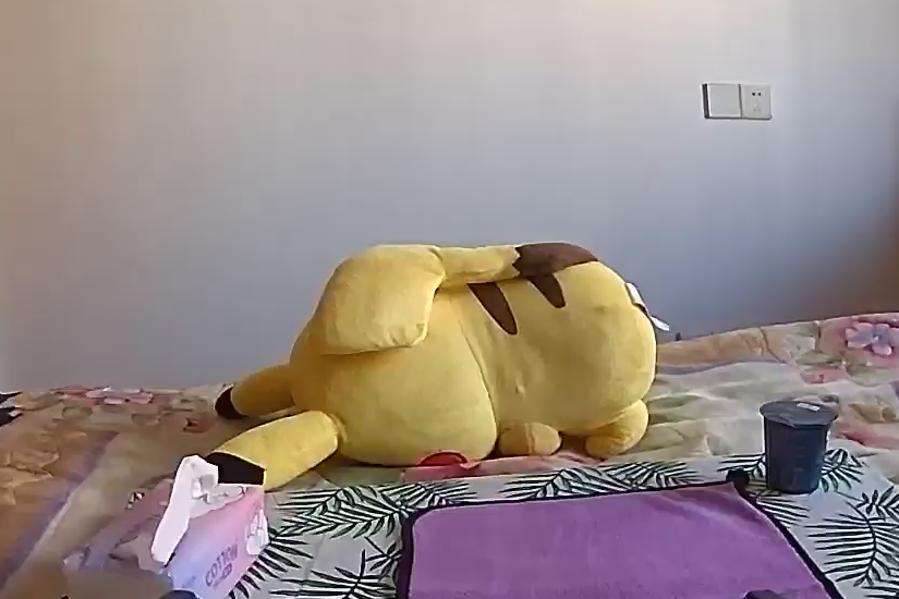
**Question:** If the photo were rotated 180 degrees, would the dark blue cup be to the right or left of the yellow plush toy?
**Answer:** left

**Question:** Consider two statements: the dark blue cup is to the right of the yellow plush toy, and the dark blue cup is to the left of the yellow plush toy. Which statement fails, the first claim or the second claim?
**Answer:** the second claim

